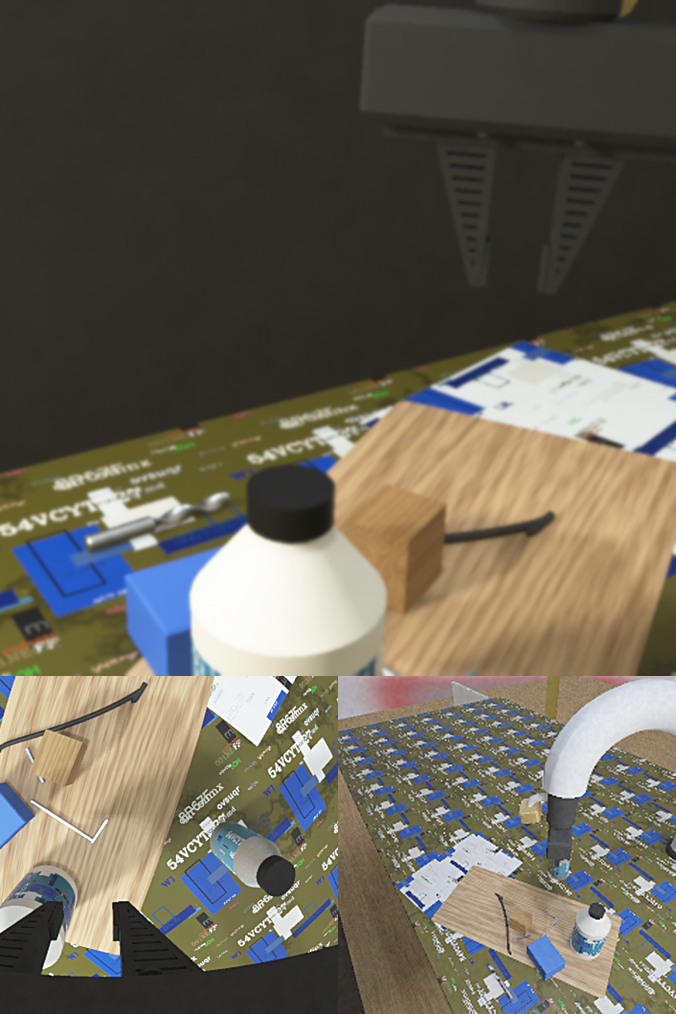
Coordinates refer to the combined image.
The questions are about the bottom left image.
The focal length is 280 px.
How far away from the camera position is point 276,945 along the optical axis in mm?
373

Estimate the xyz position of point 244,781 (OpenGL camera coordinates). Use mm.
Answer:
(86, 69, -298)

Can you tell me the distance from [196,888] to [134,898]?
0.07m

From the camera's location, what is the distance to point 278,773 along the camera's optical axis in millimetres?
302

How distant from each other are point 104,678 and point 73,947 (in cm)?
31.7

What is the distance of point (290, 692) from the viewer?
27.9cm

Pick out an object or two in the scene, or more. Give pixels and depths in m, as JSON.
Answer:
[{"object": "bottle", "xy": [32, 896], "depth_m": 0.211}, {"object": "hex key", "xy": [71, 825], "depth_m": 0.273}, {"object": "block", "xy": [58, 758], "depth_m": 0.217}]

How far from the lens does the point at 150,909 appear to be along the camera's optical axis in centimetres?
32.0

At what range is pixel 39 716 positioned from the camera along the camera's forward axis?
240 mm

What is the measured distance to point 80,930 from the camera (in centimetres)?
31.2

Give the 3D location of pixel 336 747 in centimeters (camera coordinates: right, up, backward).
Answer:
(22.7, 12.3, -30.8)

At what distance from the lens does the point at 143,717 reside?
260 mm

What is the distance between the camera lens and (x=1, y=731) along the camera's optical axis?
235mm
